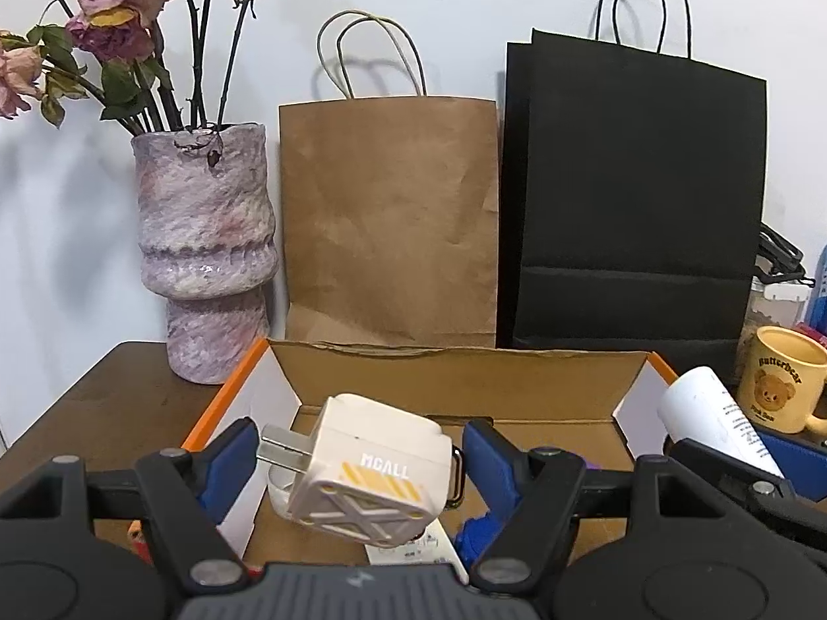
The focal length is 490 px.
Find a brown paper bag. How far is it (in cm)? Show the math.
Position in the image: (388, 184)
Edge pixels: (281, 179), (496, 179)
Apparent size = 496 - 281 = 215 px
Physical size ≈ 20.2 cm
Depth = focal length · physical size / apparent size = 490 · 20.2 / 215 = 46.0 cm
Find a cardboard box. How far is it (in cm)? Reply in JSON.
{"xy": [593, 404], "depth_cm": 38.3}
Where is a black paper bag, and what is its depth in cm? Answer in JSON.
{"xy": [641, 194], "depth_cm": 36.4}
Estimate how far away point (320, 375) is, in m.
0.40
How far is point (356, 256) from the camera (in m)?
0.45
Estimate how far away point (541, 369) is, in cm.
37.7
